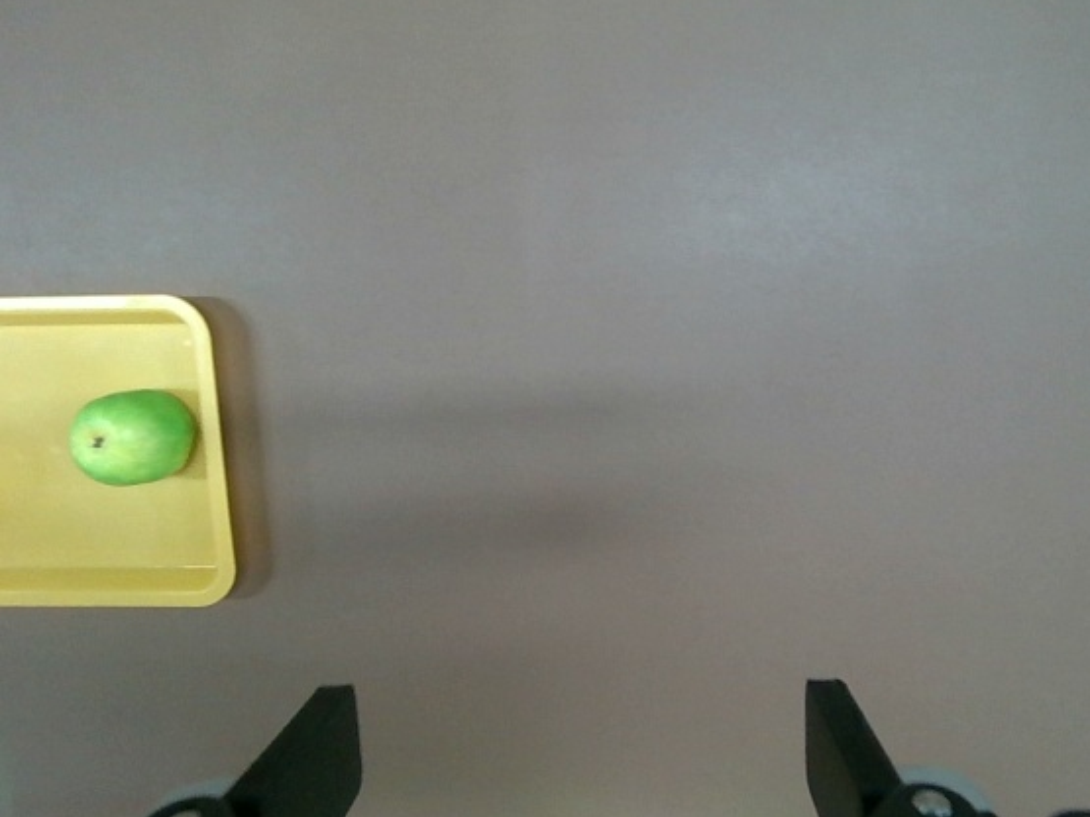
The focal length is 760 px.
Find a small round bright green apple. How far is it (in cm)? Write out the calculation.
Pixel: (132, 436)
Edges: (132, 391), (132, 484)
Size in pixels = 484 - 391 = 93 px
Real size ≈ 7.3 cm
Depth = focal length × real size / size in pixels = 760 × 7.3 / 93 = 59.7 cm
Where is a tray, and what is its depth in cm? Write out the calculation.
Pixel: (85, 543)
Edges: (117, 297), (117, 605)
Size in pixels = 605 - 297 = 308 px
Real size ≈ 26.3 cm
Depth = focal length × real size / size in pixels = 760 × 26.3 / 308 = 64.9 cm
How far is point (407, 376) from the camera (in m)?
0.629
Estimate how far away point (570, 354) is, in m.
0.618
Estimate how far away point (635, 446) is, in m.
0.628
